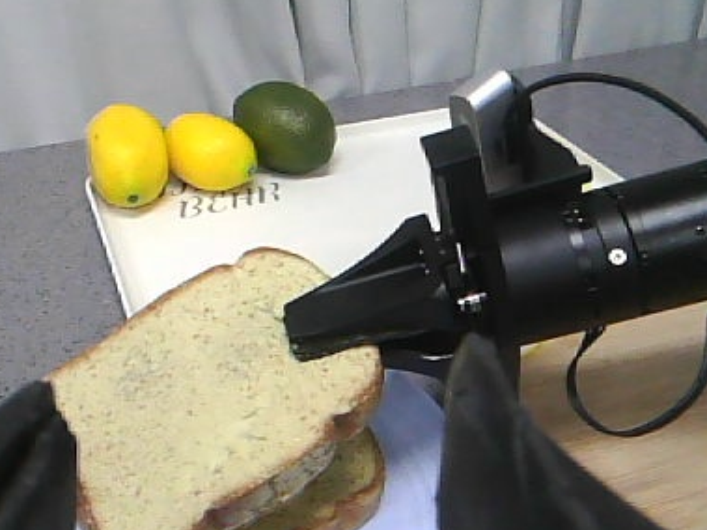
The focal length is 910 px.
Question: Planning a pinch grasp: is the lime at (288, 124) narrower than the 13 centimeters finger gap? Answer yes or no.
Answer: Yes

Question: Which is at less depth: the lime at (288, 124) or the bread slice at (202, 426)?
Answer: The bread slice

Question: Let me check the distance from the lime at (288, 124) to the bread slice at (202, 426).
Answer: 36.6 centimeters

